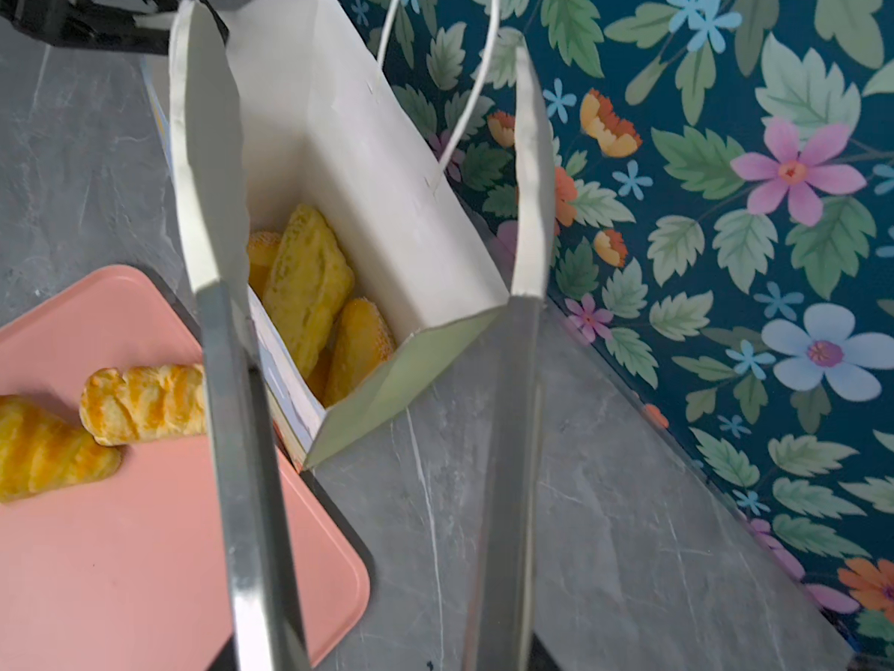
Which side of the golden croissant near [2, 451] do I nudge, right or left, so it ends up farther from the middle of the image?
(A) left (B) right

(B) right

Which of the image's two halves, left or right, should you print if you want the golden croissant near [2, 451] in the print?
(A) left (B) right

(A) left

